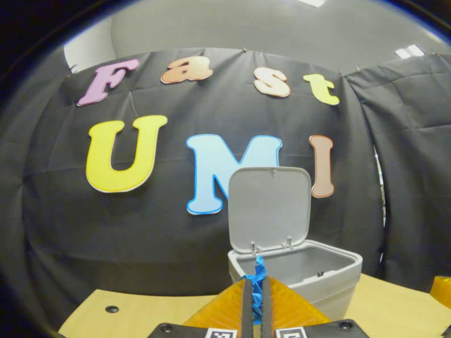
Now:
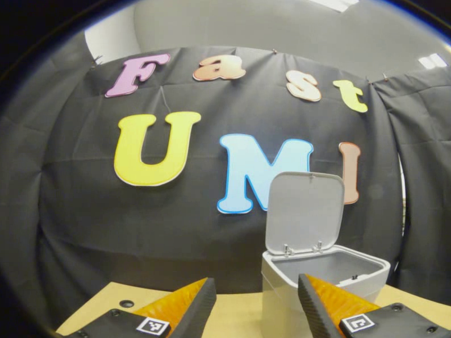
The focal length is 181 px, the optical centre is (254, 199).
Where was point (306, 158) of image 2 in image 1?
[275, 154]
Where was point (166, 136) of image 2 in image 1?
[134, 141]
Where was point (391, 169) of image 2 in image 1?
[366, 159]
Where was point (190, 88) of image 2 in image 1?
[158, 92]
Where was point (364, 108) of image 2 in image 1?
[336, 101]
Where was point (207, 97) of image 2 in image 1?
[175, 99]
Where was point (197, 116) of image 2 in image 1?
[164, 119]
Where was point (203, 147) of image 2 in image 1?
[171, 150]
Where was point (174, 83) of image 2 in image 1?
[142, 88]
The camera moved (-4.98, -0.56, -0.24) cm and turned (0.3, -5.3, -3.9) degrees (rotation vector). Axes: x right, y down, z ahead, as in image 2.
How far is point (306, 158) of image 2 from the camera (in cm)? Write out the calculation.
Same point in image 1: (275, 154)
Lens distortion: too large to triangulate
Depth ≈ 71.4 cm
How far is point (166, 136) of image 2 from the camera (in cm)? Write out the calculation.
Same point in image 1: (134, 141)
Lens distortion: too large to triangulate
Depth ≈ 60.3 cm
